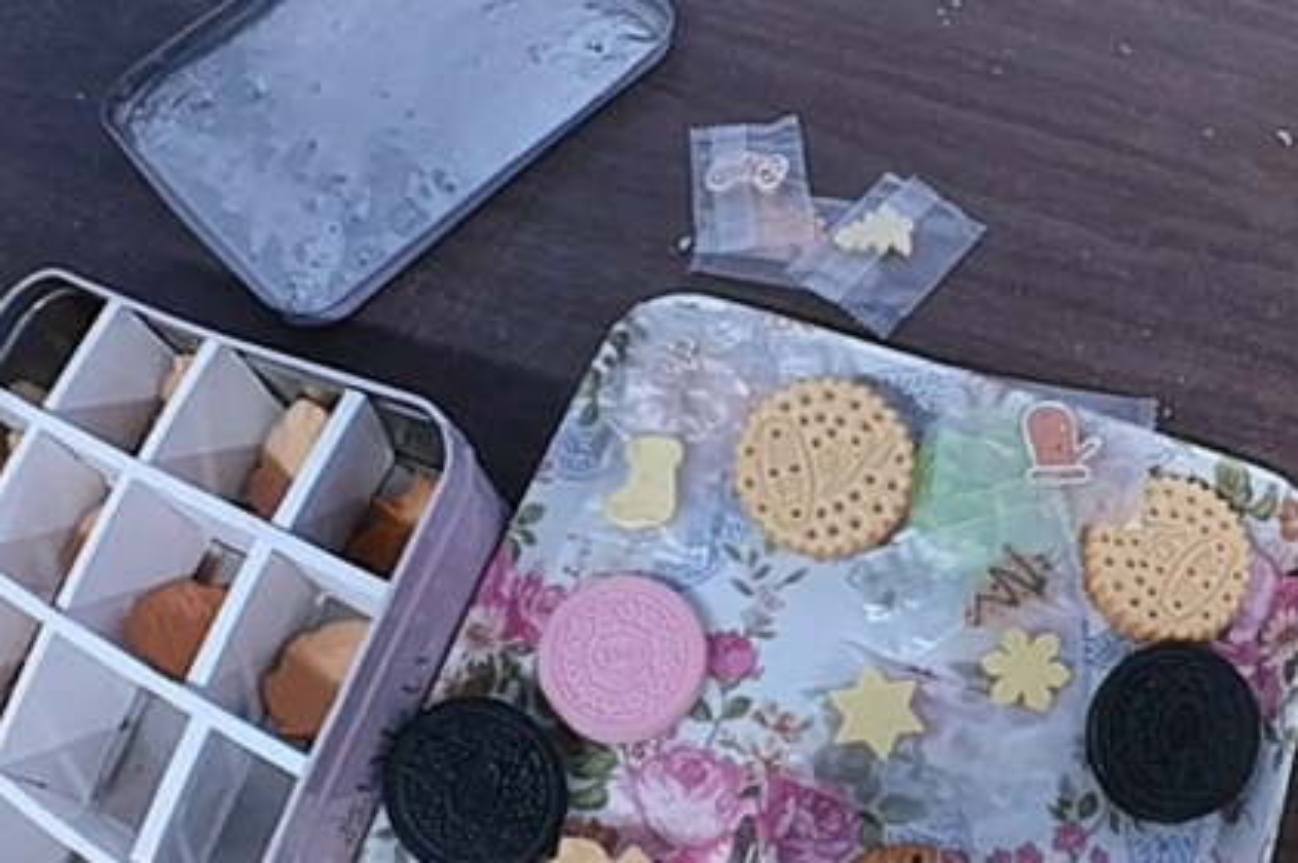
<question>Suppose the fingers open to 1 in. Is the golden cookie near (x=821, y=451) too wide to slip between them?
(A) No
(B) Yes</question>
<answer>(B)</answer>
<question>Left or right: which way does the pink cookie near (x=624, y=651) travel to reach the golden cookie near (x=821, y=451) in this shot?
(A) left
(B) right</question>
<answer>(B)</answer>
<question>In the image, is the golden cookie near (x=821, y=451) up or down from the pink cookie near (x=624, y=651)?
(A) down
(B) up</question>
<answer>(B)</answer>
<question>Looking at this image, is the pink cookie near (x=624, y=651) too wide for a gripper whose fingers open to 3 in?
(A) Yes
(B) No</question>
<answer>(B)</answer>
